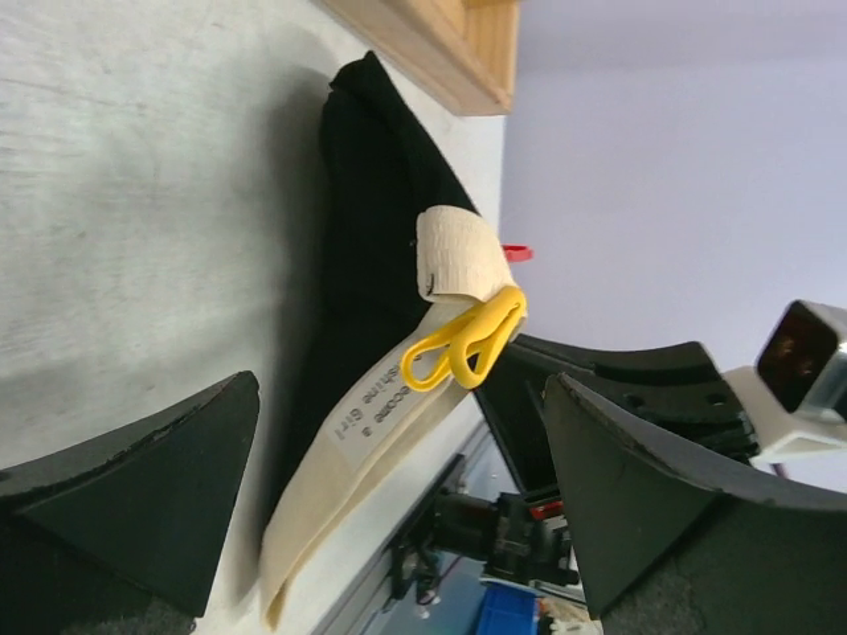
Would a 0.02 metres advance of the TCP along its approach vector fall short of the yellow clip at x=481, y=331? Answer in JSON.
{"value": true}
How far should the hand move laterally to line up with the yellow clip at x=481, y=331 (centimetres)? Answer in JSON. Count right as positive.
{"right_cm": 2.6}
